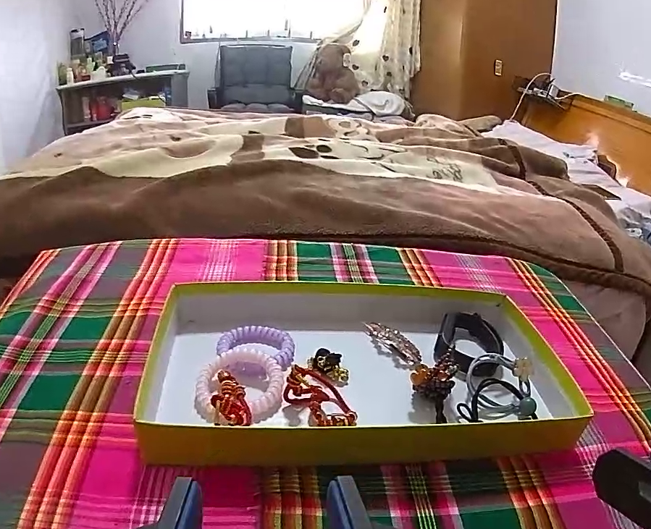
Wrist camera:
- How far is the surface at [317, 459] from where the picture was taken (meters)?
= 0.219
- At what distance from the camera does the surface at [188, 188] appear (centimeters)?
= 81.0
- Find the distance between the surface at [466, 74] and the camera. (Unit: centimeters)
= 212.6
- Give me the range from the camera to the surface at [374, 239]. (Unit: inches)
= 31.2
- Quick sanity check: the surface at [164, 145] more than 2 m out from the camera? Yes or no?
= No
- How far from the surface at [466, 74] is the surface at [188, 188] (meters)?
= 1.875
